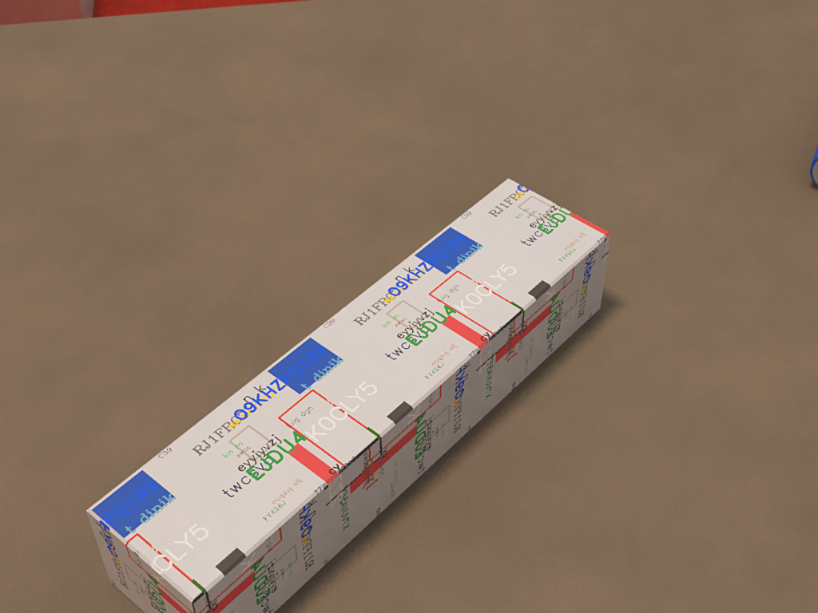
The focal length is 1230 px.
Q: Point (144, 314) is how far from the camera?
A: 44.2 cm from the camera.
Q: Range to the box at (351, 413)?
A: Maybe 36.1 cm.
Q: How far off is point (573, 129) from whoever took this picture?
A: Maybe 51.5 cm.
